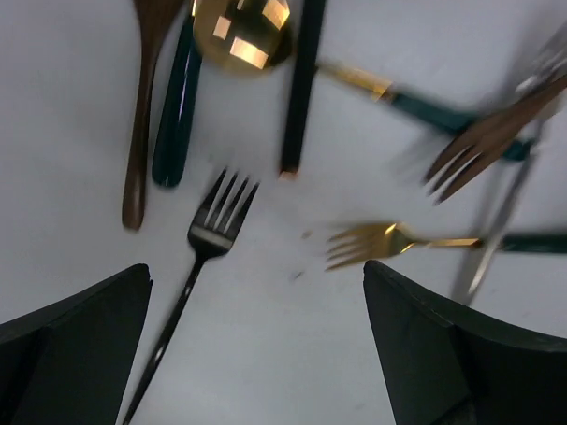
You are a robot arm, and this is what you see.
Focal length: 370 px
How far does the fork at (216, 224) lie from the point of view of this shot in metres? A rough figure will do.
0.22 m

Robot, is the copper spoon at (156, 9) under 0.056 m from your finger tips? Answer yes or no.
no

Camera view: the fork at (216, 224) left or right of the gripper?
left

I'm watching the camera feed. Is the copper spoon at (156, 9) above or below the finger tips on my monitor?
above

